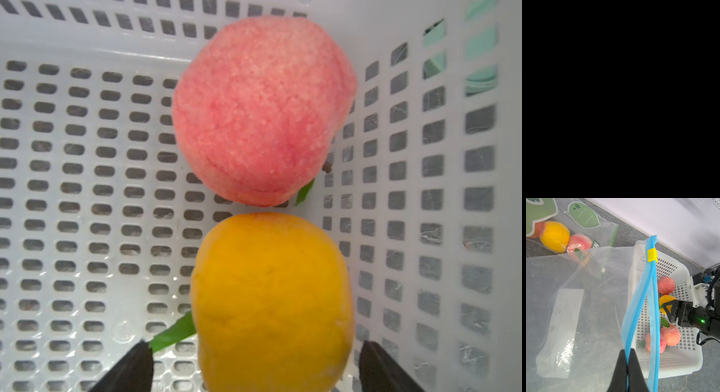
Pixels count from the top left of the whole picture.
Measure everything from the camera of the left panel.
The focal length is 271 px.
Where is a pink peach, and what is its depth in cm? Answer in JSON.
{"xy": [262, 109], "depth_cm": 8.9}
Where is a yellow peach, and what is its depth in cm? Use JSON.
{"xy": [272, 318], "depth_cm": 8.8}
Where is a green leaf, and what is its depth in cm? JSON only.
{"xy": [174, 332], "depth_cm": 13.0}
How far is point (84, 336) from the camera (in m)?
0.142
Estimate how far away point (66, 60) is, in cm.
14.4
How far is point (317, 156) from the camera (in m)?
0.095
